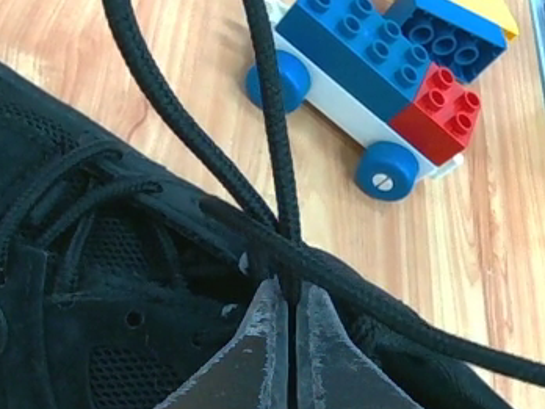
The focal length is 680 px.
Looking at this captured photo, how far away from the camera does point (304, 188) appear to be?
0.297 meters

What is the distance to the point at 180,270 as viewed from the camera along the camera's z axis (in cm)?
15.8

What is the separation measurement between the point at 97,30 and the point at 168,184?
133 millimetres

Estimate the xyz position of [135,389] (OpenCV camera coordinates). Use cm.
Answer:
(-2.9, 4.0, 14.5)

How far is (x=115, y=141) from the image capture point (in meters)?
0.174

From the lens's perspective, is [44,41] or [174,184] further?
[44,41]

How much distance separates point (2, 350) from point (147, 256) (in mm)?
37

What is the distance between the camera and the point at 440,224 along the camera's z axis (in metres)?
0.331

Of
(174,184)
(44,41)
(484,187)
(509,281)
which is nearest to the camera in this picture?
(174,184)

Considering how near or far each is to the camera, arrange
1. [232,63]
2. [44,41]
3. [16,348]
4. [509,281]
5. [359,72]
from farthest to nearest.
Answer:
[509,281] > [232,63] > [359,72] > [44,41] > [16,348]

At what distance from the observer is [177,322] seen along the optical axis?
0.485 ft

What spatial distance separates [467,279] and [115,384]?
0.221 metres

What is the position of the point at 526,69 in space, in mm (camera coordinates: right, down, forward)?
(165, -87, 432)

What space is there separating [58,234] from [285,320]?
63 millimetres

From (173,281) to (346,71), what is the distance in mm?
159

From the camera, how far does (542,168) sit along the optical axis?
0.395 meters

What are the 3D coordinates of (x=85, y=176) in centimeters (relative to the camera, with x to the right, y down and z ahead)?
(-4.5, -0.7, 16.6)

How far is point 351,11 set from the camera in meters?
0.287

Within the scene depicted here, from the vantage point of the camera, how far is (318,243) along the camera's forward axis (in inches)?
11.34

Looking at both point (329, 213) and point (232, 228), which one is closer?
point (232, 228)

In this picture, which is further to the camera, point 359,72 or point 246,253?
point 359,72

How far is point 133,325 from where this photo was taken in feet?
0.485

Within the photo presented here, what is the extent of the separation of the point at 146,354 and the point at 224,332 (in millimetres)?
17
